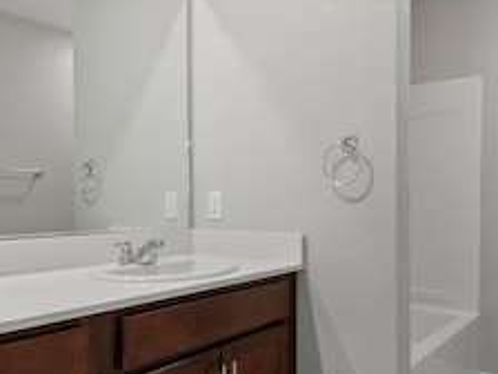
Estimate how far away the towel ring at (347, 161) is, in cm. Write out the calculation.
Edges: (332, 143), (354, 193)
Physical size ≈ 18.3 cm
Size in the image = √((354 - 332)² + (193 - 143)²) = 55 px
Focal length ≈ 490 px
Depth = focal length · physical size / size in the image = 490 · 18.3 / 55 = 163.0 cm
